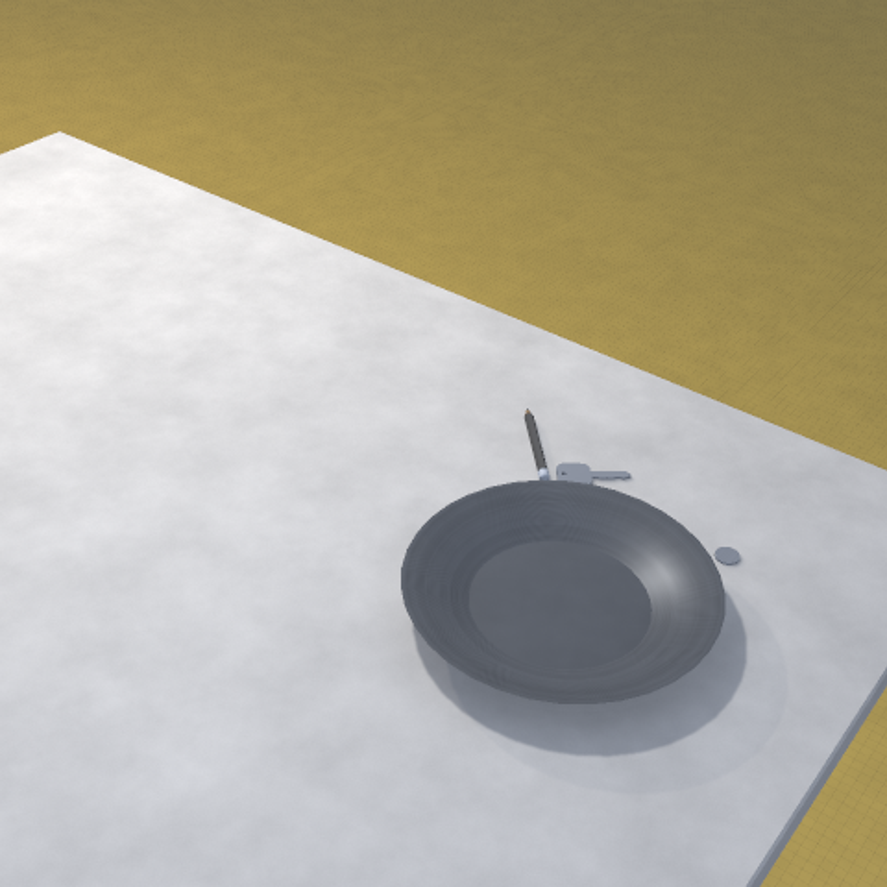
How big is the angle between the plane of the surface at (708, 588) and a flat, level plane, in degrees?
25
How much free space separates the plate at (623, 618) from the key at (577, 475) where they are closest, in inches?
1.1
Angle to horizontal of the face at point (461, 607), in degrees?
19
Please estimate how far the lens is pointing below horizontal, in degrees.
37
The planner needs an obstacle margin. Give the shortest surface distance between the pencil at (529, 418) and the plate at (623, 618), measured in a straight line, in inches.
1.2
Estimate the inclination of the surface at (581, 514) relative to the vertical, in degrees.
65
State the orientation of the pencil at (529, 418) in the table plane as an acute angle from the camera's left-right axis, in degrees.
84
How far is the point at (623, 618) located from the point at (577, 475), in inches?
6.1
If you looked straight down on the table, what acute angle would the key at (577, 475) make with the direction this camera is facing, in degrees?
87
